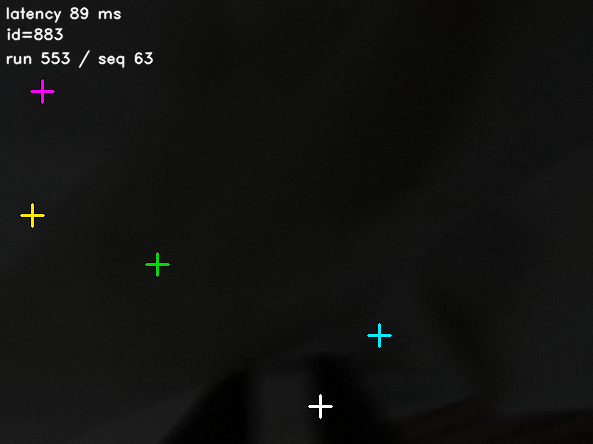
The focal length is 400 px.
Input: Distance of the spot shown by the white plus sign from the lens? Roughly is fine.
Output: The estimated depth of the spot shown by the white plus sign from the camera is 8 centimeters.
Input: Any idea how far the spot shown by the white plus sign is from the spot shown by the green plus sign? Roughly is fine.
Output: Between the spot shown by the white plus sign and the spot shown by the green plus sign, the distance is 5 centimeters.
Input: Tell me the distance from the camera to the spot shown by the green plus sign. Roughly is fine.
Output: Looking through the camera, the spot shown by the green plus sign is about 10 centimeters away.
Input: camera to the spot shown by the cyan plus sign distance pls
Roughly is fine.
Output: Seen from the camera, the spot shown by the cyan plus sign lies at a depth of 10 centimeters.
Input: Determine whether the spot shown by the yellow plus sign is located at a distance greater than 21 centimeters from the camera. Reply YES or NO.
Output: NO
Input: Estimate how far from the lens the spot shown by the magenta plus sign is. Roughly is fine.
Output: The picture puts the spot shown by the magenta plus sign at a depth of 8 centimeters.
